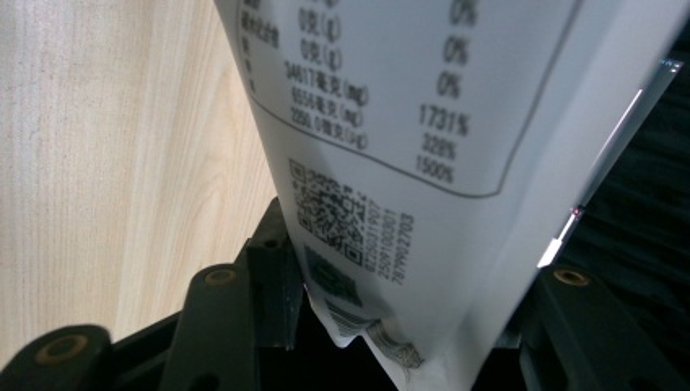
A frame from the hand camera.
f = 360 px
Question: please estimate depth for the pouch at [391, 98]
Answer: 50 mm

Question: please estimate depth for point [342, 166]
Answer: 61 mm

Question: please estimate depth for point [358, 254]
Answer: 73 mm

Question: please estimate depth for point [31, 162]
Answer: 149 mm

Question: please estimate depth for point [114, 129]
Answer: 174 mm

